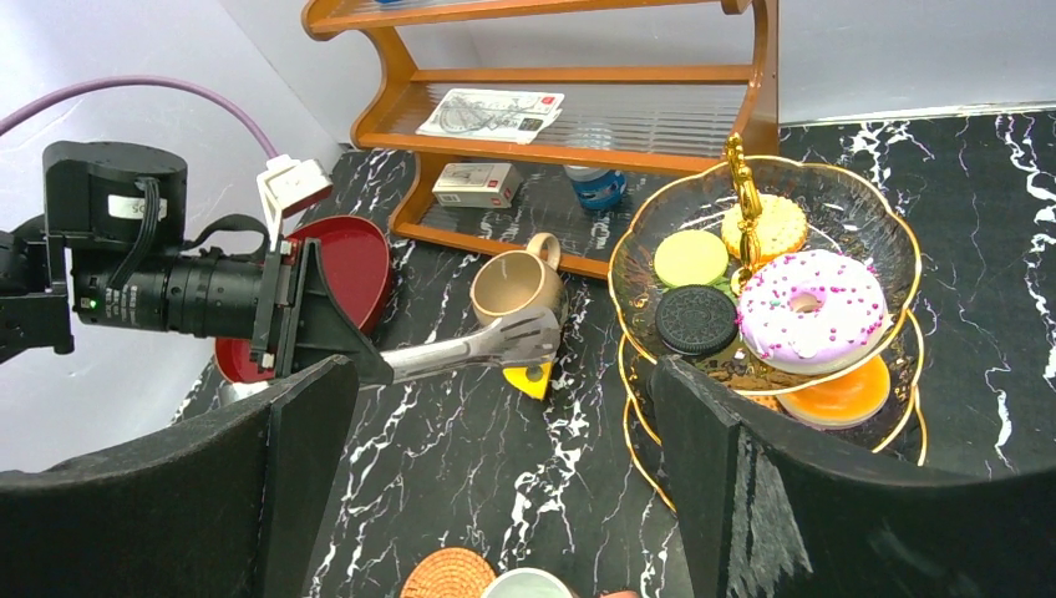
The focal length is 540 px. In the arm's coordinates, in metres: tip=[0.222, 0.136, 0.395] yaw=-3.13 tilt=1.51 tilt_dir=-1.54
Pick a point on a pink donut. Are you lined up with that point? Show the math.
Pink donut: at (797, 335)
Spot straight below the gripper: (691, 585)
Offset right in the image: about 0.097 m
Offset up in the image: about 0.064 m
Image right, in the arm's axes = (cos(yaw), sin(yaw)) = (cos(-3.13), sin(-3.13)) = (-1.000, -0.012)
Image up, in the arm's axes = (-sin(yaw), cos(yaw)) = (0.012, -1.000)
Move = offset right * image right + offset up * image up = 0.097 * (-1.000, -0.012) + 0.064 * (0.012, -1.000) = (-0.096, -0.065) m
New position = tip + move = (0.222, 0.136) + (-0.096, -0.065) = (0.126, 0.071) m
Length of the move = sqrt((-0.096)^2 + (-0.065)^2) = 0.116 m
Lined up (within 0.02 m)? 0.116 >= 0.02, so no
